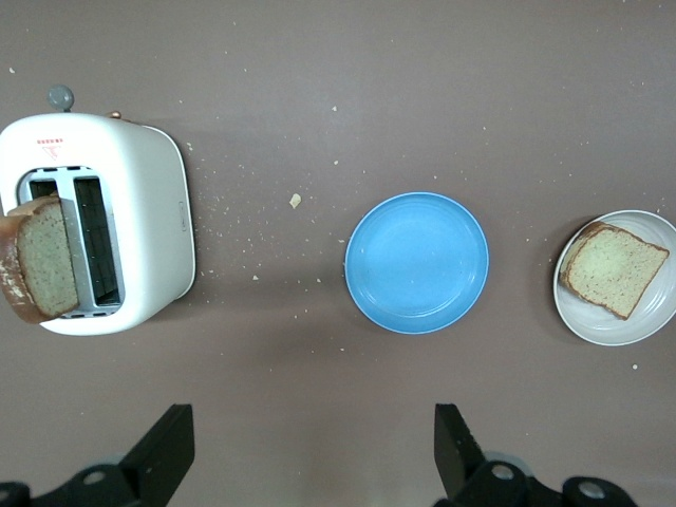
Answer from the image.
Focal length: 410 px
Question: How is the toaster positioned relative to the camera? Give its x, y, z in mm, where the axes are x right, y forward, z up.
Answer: (-217, 393, 84)

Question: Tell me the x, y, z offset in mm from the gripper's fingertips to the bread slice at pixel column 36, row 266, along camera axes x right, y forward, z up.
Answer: (-255, 189, 55)

